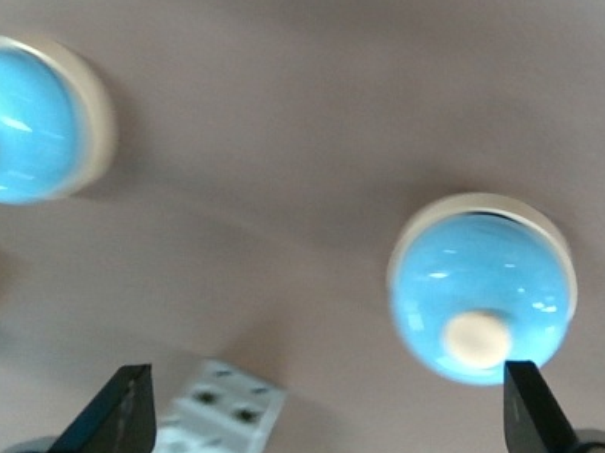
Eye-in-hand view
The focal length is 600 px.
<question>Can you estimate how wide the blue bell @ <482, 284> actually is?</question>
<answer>63 mm</answer>
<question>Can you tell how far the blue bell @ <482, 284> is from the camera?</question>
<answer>184 mm</answer>
